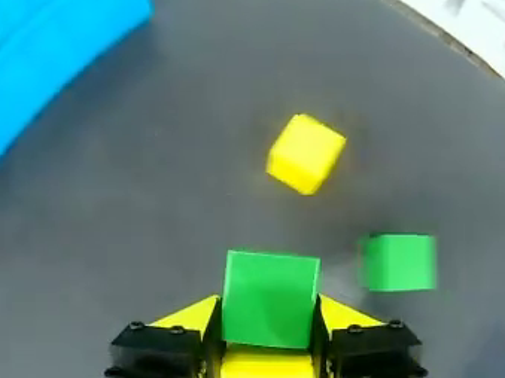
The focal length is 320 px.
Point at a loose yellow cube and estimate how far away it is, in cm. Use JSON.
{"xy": [307, 151], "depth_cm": 16.8}
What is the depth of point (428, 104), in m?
0.21
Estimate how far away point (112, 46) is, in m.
0.22
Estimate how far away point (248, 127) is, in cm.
20.0
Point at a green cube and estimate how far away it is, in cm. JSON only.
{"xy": [270, 293], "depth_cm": 10.2}
